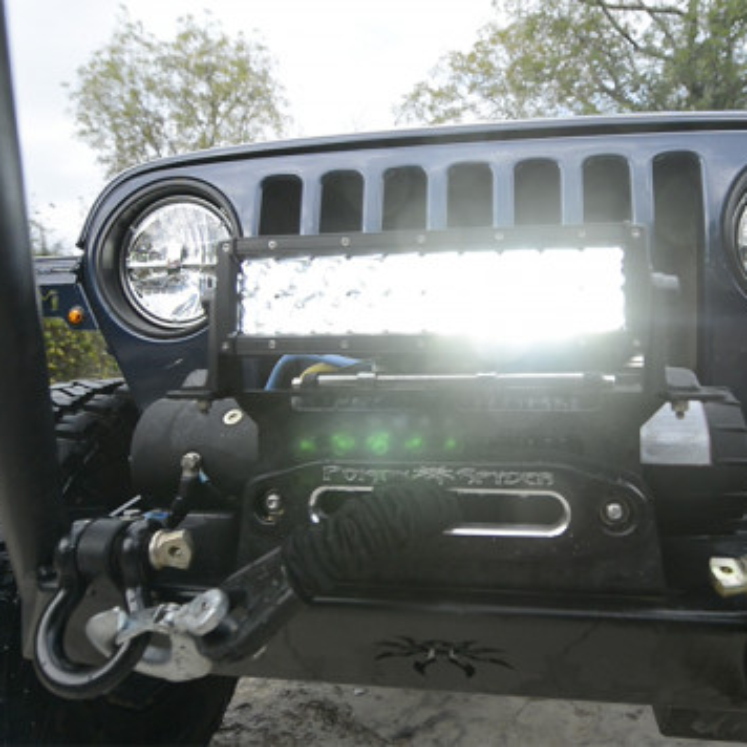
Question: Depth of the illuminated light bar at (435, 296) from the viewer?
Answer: I'd estimate 65.1 cm.

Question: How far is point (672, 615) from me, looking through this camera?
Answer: Point (672, 615) sits about 63.2 cm away.

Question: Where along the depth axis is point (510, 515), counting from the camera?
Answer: It's 68.5 cm away.

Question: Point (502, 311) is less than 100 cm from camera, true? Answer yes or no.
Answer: yes

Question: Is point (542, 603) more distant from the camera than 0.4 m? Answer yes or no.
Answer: yes

